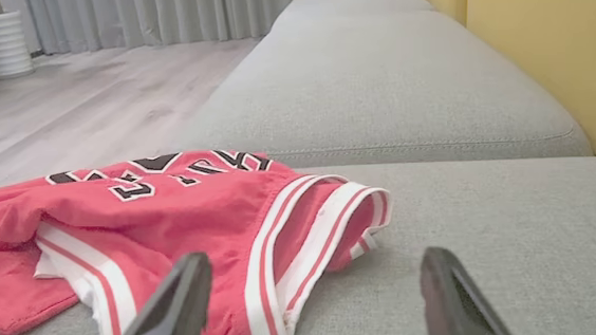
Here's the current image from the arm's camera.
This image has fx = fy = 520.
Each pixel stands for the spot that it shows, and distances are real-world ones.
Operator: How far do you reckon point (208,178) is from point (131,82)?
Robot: 2579mm
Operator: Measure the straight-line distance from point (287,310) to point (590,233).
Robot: 200mm
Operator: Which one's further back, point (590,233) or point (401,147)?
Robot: point (401,147)
